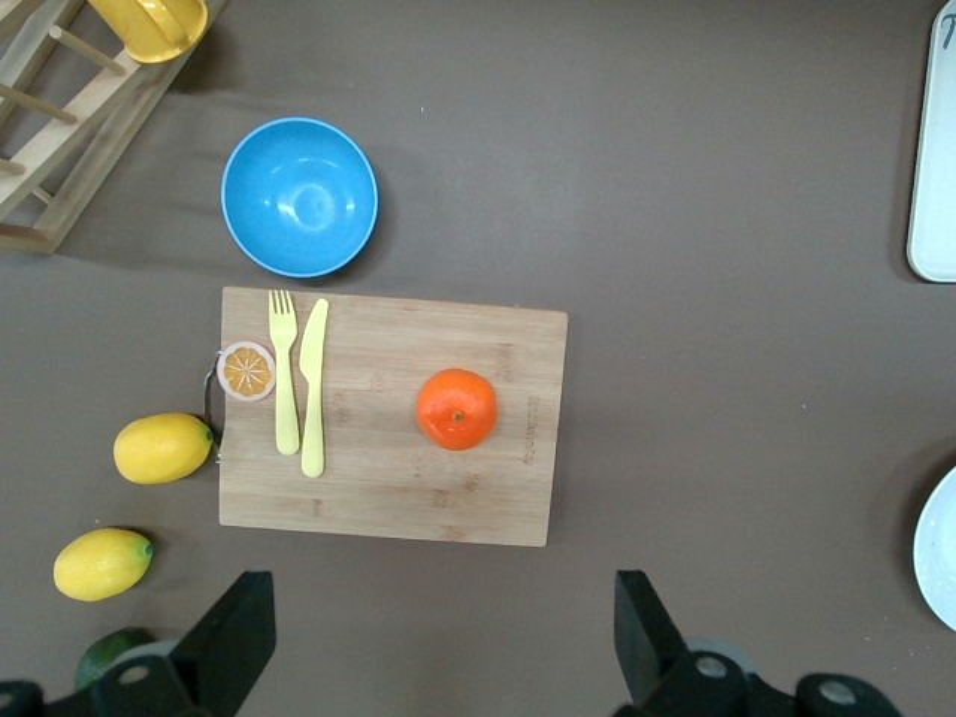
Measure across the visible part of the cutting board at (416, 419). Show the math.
Actual size ≈ 32.2 cm
Opposite edges: (225, 405), (556, 430)
Size in the image = √((556 - 225)² + (430 - 405)²) = 332 px
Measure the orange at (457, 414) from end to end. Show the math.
Actual size ≈ 7.2 cm
Opposite edges: (457, 369), (457, 450)
Size in the image = 450 - 369 = 81 px
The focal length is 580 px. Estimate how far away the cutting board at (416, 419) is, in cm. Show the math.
Distance = focal length · actual size / size in the image = 580 · 32.2 / 332 = 56.3 cm
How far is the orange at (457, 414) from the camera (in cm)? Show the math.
Distance = focal length · actual size / size in the image = 580 · 7.2 / 81 = 51.6 cm
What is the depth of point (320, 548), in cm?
59.0
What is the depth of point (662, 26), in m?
0.537
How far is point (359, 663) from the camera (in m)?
0.606
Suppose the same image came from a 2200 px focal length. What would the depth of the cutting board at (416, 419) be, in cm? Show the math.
Distance = focal length · actual size / size in the image = 2200 · 32.2 / 332 = 213.4 cm
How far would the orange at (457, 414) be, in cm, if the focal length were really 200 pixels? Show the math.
Distance = focal length · actual size / size in the image = 200 · 7.2 / 81 = 17.8 cm
